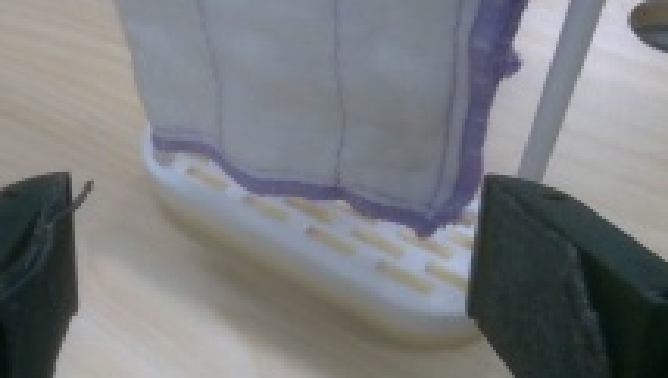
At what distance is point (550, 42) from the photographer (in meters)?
0.368

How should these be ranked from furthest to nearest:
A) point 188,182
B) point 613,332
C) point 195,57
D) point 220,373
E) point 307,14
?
point 188,182 > point 220,373 > point 195,57 > point 307,14 > point 613,332

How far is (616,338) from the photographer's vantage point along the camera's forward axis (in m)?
0.078

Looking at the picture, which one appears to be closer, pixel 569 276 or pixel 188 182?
pixel 569 276

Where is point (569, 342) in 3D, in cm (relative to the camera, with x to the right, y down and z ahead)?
(2.7, 1.8, 8.5)

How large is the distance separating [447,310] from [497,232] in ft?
0.479

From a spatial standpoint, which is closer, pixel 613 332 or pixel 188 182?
pixel 613 332

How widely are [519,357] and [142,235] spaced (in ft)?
0.729

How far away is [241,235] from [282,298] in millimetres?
30

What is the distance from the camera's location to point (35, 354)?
7.5 cm

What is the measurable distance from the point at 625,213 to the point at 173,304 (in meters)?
0.187

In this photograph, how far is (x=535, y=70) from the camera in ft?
1.164

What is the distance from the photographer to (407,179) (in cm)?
22.1

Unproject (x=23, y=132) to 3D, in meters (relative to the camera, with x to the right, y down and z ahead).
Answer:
(-0.161, -0.029, 0.330)

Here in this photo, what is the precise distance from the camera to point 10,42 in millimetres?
377

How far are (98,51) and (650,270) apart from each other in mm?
347

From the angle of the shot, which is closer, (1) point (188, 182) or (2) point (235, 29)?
(2) point (235, 29)

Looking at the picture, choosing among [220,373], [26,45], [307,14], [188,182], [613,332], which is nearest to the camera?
[613,332]

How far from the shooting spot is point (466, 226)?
0.917ft

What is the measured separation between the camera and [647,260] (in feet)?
0.269

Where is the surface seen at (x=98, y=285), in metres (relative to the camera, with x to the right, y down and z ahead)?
(-0.099, 0.041, 0.273)

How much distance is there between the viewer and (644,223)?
0.973 ft

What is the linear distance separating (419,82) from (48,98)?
0.234 metres
